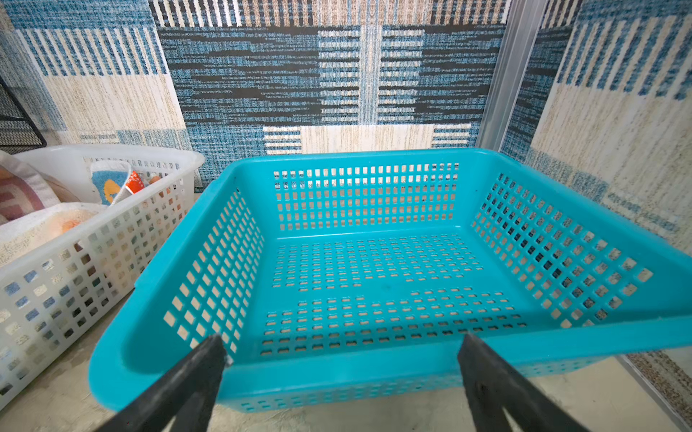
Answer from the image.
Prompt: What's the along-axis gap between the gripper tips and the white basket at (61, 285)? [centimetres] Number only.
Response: 8.9

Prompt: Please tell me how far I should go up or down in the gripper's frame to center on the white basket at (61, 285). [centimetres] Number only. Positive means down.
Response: 4.8

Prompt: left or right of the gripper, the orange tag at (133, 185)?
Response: left

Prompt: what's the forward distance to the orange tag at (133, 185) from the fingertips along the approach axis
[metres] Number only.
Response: 0.173

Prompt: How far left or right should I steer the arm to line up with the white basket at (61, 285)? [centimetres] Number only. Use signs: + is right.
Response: -22.2

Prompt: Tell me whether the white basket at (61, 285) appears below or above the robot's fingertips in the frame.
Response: above

